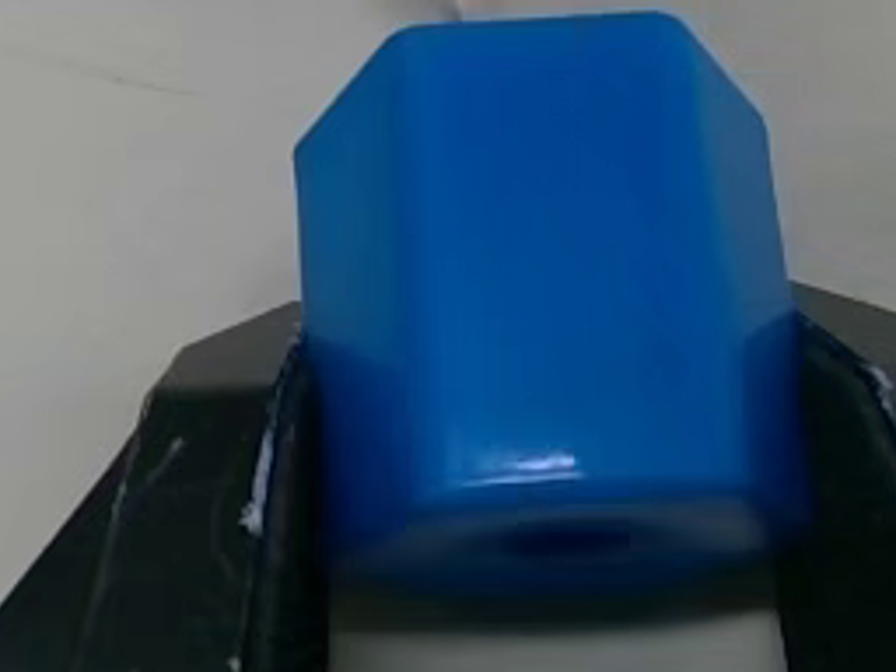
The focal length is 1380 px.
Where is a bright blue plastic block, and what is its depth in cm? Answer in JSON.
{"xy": [551, 313], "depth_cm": 7.6}
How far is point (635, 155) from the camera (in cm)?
7.9
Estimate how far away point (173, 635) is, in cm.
6.2
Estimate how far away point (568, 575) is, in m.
0.087
